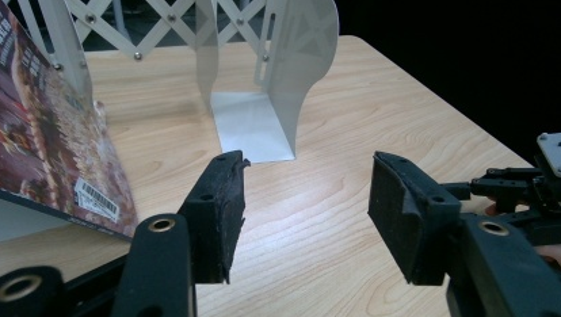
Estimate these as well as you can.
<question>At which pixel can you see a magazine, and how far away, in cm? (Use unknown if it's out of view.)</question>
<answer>(46, 144), 20.8 cm</answer>
